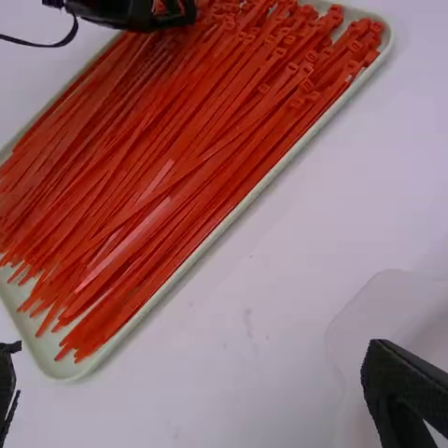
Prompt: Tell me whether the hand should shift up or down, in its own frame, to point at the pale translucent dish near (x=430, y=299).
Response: To aim directly at the pale translucent dish near (x=430, y=299), the end effector must shift, in its own frame, down.

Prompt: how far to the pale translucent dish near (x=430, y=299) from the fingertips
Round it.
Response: Around 13 centimetres to the pale translucent dish near (x=430, y=299).

